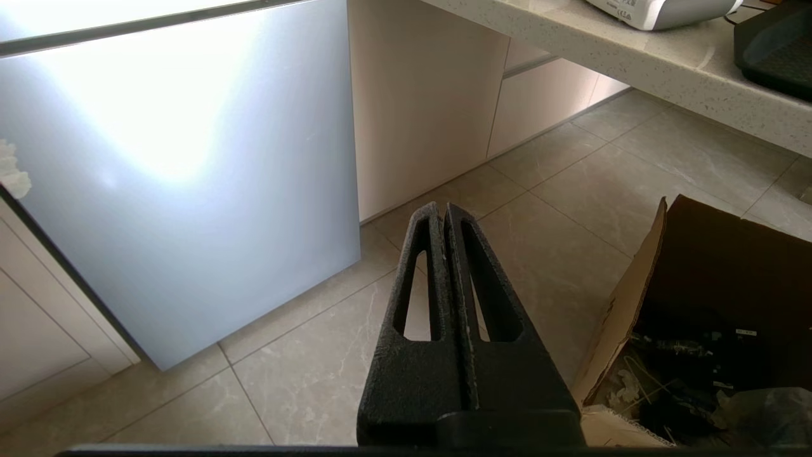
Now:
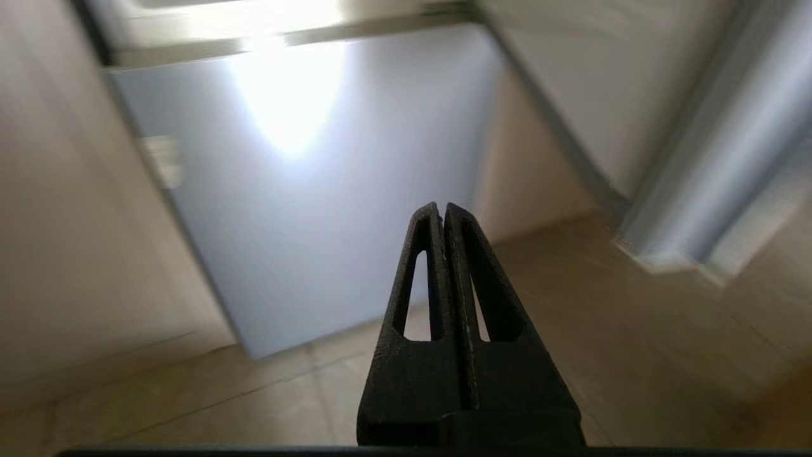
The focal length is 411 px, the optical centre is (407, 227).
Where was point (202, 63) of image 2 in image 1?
[23, 57]
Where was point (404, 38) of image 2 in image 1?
[245, 16]
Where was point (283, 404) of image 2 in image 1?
[204, 406]
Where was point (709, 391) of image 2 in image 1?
[583, 297]
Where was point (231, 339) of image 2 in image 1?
[132, 358]
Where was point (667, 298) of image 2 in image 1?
[542, 229]
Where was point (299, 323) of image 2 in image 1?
[205, 322]
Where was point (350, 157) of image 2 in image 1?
[218, 141]
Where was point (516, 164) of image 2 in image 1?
[388, 131]
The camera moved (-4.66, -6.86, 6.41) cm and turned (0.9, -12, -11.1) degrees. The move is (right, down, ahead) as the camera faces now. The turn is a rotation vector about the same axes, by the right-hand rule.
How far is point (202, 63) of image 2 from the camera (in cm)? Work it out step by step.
Same point in image 1: (23, 57)
Lens distortion: small
With the camera's turn undone = (23, 57) rotated by (-0.9, 12, 11.1) degrees = (192, 35)
Parallax in y = 35 - 63 = -28 px
Pixels from centre = 35 - 227 = -192 px
Depth = (focal length × move down - pixels from centre × move ahead) / parallax = (411 × (-6.86) - (-192) × 6.41) / (-28) = (-2819.46 - (-1230.72)) / (-28) = -1588.74 / (-28) = 56.7 cm
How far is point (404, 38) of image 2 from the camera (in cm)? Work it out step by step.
Same point in image 1: (245, 16)
Lens distortion: small
With the camera's turn undone = (245, 16) rotated by (-0.9, 12, 11.1) degrees = (378, 16)
Parallax in x = 378 - 404 = -26 px
Pixels from centre = 378 - 407 = -29 px
Depth = (focal length × move right - pixels from centre × move ahead) / parallax = (411 × (-4.66) - (-29) × 6.41) / (-26) = (-1915.26 - (-185.89)) / (-26) = -1729.37 / (-26) = 66.5 cm
